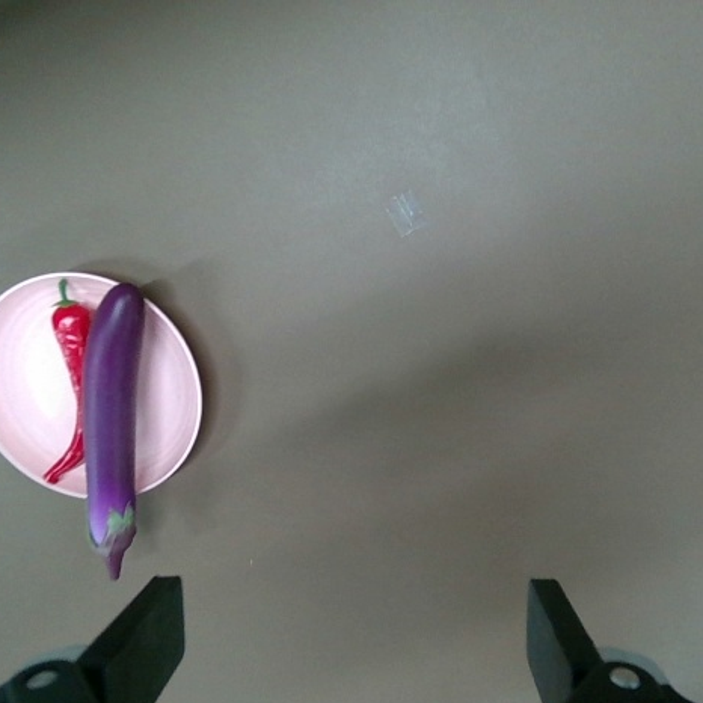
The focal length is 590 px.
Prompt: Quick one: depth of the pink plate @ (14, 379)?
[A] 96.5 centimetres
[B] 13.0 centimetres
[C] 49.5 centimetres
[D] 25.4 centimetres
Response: C

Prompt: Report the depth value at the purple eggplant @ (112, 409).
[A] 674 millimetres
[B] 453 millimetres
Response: B

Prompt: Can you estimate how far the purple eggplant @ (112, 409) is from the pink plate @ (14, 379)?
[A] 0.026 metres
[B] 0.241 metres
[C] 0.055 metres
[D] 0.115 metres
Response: D

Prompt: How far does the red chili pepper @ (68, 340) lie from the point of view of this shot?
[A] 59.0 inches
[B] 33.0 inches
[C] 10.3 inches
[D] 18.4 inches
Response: D

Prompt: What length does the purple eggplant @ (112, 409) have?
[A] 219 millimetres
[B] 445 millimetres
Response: A

